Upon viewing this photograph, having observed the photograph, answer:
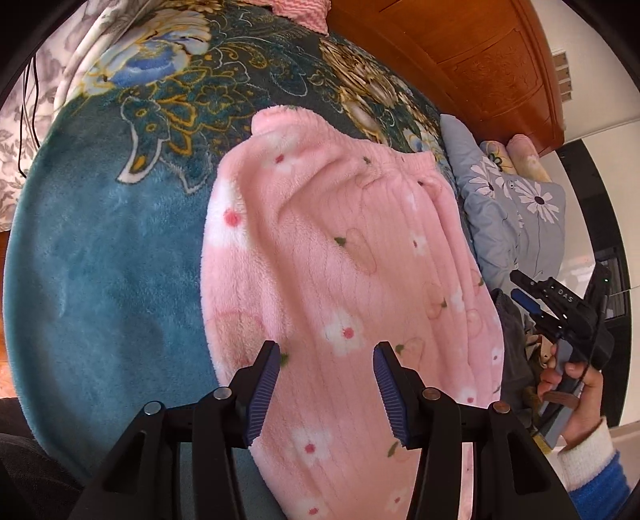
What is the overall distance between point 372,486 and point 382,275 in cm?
18.8

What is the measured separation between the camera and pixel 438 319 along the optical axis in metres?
0.246

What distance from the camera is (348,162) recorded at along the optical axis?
0.184 meters

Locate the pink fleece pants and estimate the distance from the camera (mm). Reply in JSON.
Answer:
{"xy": [340, 280], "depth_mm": 169}

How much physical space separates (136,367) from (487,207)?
59.3 cm

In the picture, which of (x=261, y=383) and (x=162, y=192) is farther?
(x=162, y=192)

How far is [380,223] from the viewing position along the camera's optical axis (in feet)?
0.736

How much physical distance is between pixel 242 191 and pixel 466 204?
0.509 meters

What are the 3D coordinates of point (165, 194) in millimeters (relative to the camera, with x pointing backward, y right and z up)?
(-118, -95, 52)

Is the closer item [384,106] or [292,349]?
[292,349]

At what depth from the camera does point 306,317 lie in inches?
5.89

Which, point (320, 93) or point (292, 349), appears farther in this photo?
point (320, 93)

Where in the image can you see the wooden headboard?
[480, 60]

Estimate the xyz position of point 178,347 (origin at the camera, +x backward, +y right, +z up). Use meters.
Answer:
(-0.112, -0.078, -0.036)

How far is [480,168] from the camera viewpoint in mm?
433

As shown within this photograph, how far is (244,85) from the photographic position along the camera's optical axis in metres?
0.170

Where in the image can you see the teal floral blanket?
[108, 260]

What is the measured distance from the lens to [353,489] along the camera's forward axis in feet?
0.465

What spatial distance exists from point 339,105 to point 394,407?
13.31 inches

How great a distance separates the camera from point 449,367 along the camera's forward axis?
238mm
